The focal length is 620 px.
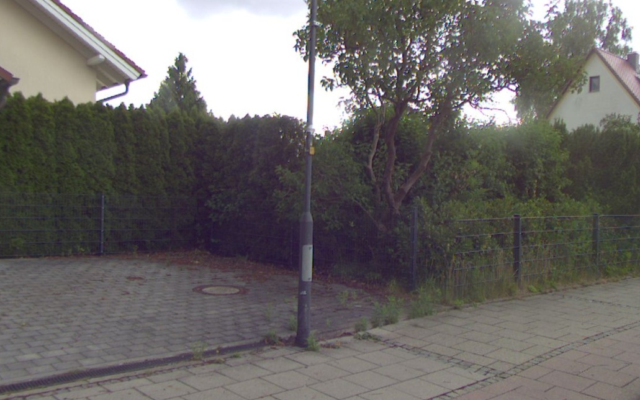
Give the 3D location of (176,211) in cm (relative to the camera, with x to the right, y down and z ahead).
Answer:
(-286, 22, 1210)

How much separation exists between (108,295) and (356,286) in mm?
3297

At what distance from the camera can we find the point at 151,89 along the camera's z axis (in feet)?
119

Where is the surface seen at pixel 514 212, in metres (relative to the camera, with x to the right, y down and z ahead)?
(3.06, 0.19, 9.94)

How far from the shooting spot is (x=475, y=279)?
813cm

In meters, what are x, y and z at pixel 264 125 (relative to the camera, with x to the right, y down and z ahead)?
(-1.04, -1.31, 11.27)

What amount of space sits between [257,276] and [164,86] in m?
28.9

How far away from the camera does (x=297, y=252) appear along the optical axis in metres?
10.1

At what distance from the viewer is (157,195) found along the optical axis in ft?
38.8

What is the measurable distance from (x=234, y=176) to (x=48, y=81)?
680 centimetres

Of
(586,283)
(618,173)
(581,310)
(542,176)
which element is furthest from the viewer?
(618,173)

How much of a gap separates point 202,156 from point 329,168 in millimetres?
4497

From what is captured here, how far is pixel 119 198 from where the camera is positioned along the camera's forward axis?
11.3 meters

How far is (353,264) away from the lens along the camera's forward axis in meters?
9.68

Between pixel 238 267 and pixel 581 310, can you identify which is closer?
pixel 581 310

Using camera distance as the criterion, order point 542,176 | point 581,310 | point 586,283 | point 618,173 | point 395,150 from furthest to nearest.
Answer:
point 618,173 > point 542,176 > point 586,283 > point 395,150 > point 581,310

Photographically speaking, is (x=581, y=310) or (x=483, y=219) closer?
(x=581, y=310)

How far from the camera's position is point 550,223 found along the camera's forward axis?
36.4 ft

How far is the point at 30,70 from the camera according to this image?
1502 centimetres

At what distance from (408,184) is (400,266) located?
4.16ft

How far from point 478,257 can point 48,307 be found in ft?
17.8

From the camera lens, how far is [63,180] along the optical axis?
10.6 meters
